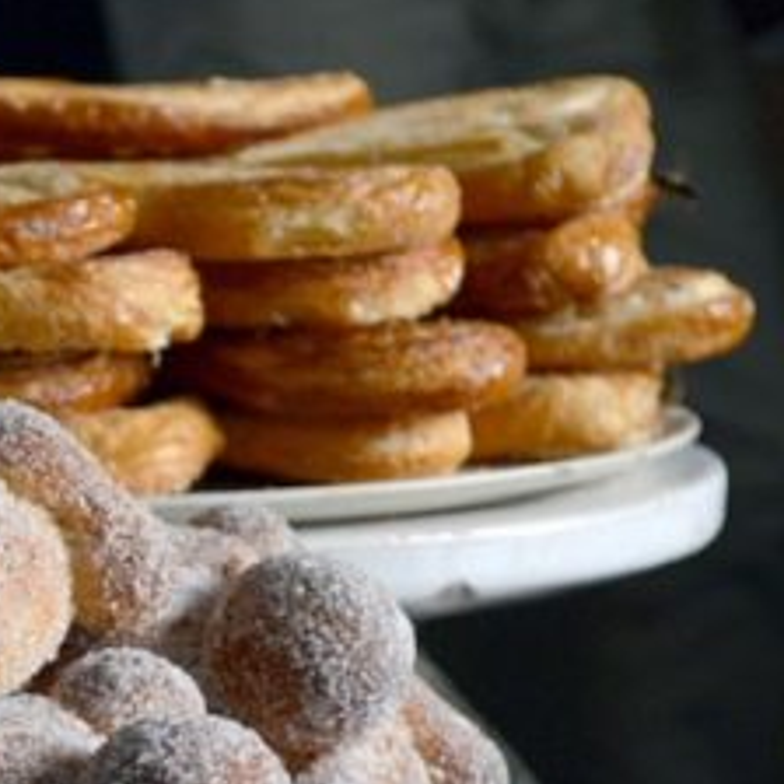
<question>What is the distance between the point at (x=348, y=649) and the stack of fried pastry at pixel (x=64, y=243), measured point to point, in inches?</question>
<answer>13.0</answer>
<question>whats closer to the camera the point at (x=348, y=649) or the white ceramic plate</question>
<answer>point at (x=348, y=649)</answer>
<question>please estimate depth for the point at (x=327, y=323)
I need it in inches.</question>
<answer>41.5</answer>
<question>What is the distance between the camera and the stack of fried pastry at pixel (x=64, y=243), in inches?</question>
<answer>40.2</answer>
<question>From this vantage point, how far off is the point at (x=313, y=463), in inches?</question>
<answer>41.4</answer>
